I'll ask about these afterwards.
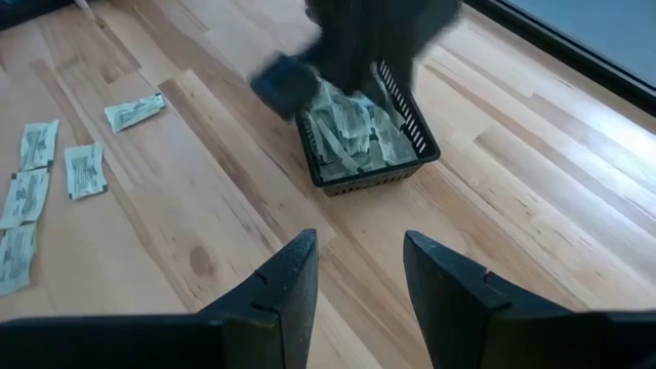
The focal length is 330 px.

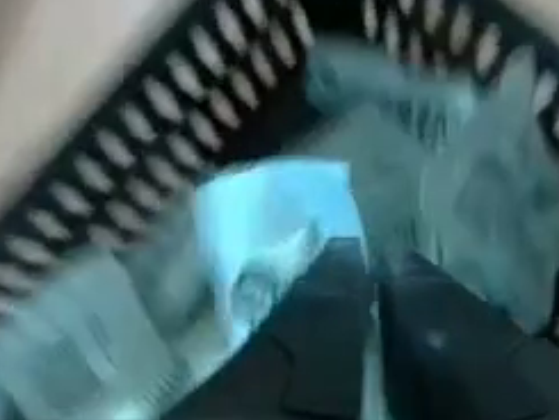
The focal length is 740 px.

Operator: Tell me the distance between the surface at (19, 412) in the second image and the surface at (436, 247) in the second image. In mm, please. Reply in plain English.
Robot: I get 94 millimeters.
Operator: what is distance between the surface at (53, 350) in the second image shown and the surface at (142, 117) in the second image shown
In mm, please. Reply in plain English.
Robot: I'd say 53 millimeters.
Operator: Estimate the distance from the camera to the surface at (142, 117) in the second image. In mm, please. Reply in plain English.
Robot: The camera is 152 millimeters from the surface at (142, 117) in the second image.
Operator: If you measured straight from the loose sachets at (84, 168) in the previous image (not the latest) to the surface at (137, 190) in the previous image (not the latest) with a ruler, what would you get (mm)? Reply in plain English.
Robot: 64 millimeters or so.
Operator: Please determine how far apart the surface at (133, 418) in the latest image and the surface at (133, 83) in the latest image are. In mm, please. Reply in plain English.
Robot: Roughly 68 millimeters.
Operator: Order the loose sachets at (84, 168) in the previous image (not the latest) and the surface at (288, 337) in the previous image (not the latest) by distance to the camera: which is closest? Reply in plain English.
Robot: Closer: the surface at (288, 337) in the previous image (not the latest)
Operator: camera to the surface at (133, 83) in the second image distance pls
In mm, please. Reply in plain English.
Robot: Maybe 145 millimeters.
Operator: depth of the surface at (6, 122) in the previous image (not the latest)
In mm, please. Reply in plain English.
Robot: Estimated at 367 millimeters.
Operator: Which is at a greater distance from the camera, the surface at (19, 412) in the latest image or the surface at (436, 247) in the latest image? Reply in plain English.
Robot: The surface at (19, 412) in the latest image lies farther out.
